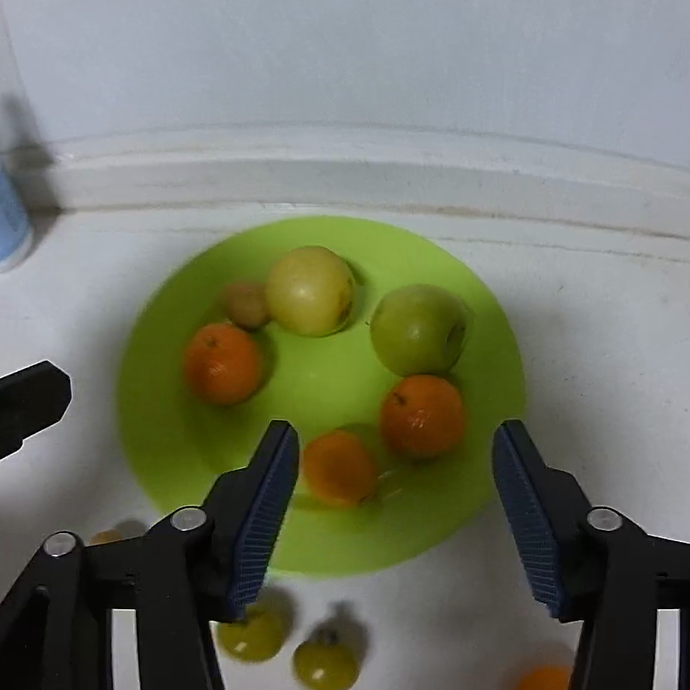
Does a 0.016 meters opening suffice to grasp the orange seen at 424,421 across its width? (yes/no)
=> no
What's the distance between the orange seen at 424,421 and the plate seen at 324,384? [m]
=> around 0.069 meters
Of the plate and the orange seen at 424,421, which sits deeper in the scene?
=> the plate
